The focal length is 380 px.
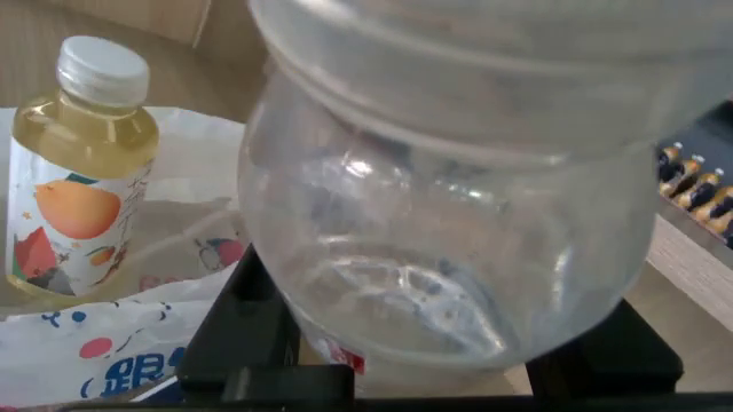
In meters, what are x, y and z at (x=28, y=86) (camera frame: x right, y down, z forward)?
(-0.361, -0.126, 0.398)

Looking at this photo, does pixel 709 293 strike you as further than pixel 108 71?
Yes

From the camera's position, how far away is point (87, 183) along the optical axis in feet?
0.66

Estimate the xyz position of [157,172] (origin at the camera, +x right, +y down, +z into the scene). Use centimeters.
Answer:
(-16.9, -2.6, 30.5)

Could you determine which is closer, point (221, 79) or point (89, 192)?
point (89, 192)

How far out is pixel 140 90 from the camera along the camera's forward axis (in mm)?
195

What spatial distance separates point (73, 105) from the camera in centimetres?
18.6

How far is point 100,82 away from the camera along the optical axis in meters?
0.18

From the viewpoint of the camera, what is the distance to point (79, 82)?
18.0 cm

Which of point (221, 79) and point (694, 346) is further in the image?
point (221, 79)

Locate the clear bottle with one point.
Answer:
(458, 218)

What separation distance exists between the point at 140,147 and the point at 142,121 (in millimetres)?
15

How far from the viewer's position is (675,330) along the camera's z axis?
301 mm

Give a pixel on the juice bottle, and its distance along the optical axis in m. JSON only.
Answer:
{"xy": [81, 172], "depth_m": 0.197}

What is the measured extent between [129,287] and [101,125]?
149 mm

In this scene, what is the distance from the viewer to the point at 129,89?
0.19 metres

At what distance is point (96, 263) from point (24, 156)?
0.263 ft

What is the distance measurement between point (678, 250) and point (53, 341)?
358 millimetres

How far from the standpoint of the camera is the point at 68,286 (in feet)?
0.79
